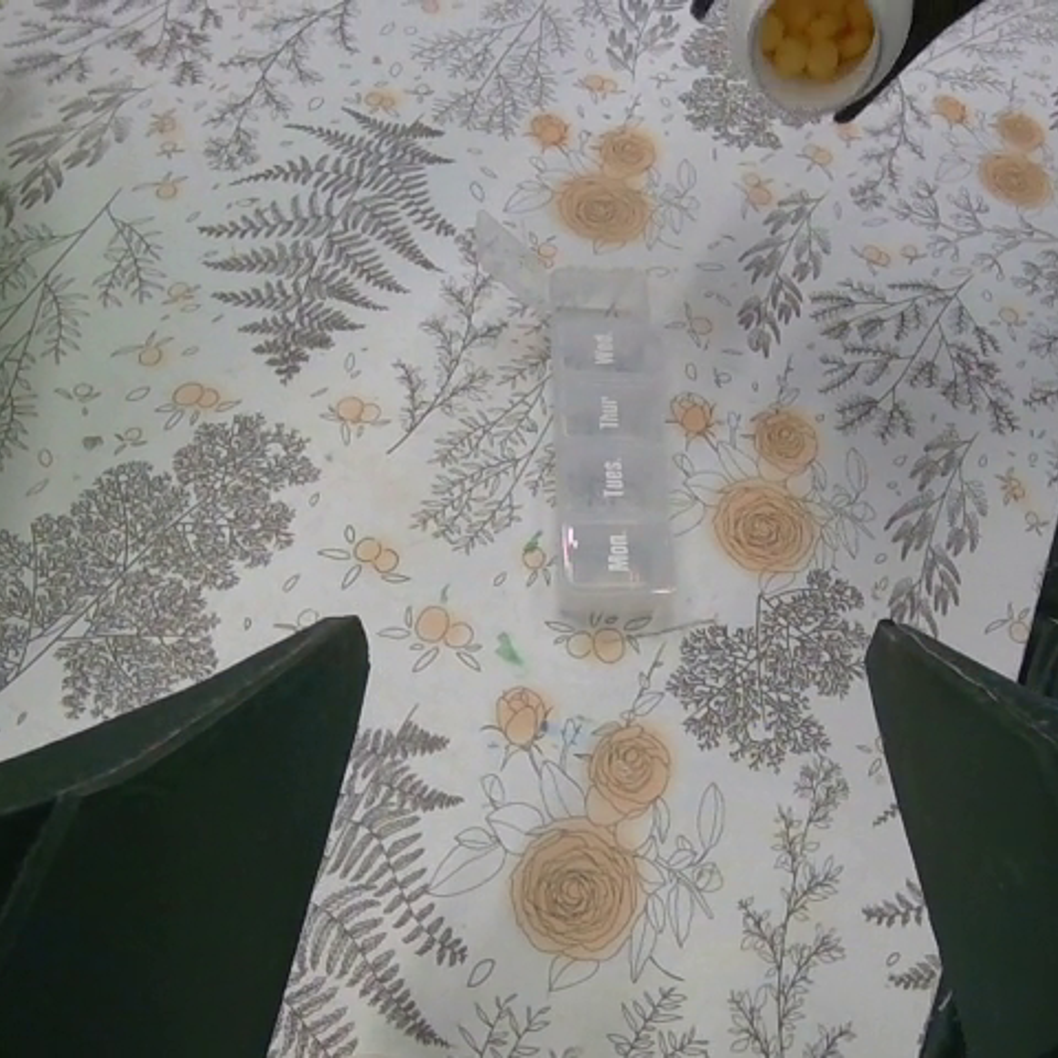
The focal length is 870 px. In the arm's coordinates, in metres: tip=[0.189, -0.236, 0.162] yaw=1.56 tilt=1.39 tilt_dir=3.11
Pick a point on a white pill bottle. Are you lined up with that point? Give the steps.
White pill bottle: at (803, 98)
Going straight down, the gripper lands at: (560, 812)
Offset right in the picture: about 0.047 m
Offset up in the picture: about 0.157 m
Picture right, in the arm's axes = (cos(yaw), sin(yaw)) = (cos(1.56), sin(1.56)) = (0.011, 1.000)
Picture up, in the arm's axes = (-sin(yaw), cos(yaw)) = (-1.000, 0.011)
Move = offset right * picture right + offset up * picture up = 0.047 * (0.011, 1.000) + 0.157 * (-1.000, 0.011) = (-0.156, 0.049) m
Target = tip + move = (0.189, -0.236) + (-0.156, 0.049) = (0.033, -0.187) m
Length of the move = sqrt((-0.156)^2 + 0.049^2) = 0.164 m
Lined up (within 0.02 m)? 0.164 >= 0.02, so no
